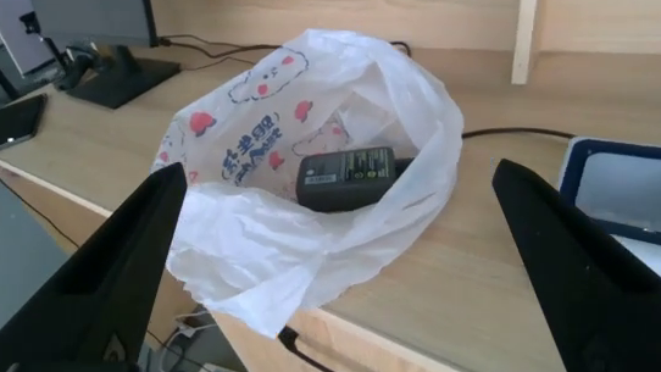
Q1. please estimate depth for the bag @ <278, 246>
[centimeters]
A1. 29.2

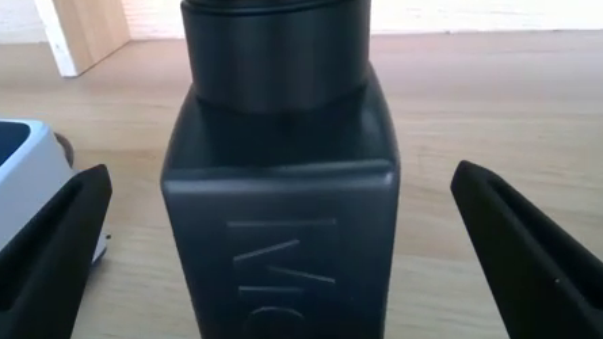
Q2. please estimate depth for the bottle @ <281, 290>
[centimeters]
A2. 7.1

